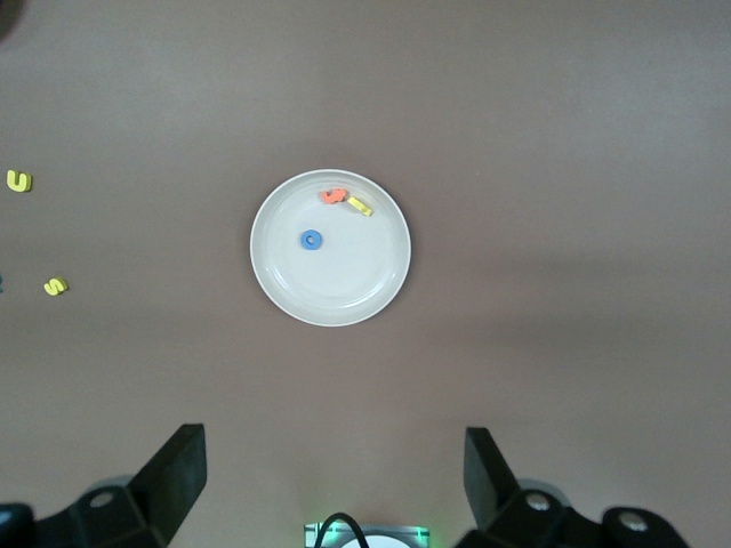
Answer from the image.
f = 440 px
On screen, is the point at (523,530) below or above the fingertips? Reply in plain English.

In the picture, the point at (523,530) is below the fingertips.

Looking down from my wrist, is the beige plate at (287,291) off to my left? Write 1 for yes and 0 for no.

1

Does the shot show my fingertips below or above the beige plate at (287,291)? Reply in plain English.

The fingertips appear below the beige plate at (287,291) in the shot.

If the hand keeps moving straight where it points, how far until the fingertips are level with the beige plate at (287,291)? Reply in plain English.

The forward offset of the beige plate at (287,291) from the gripper's fingertips along the tool axis is 41.8cm.

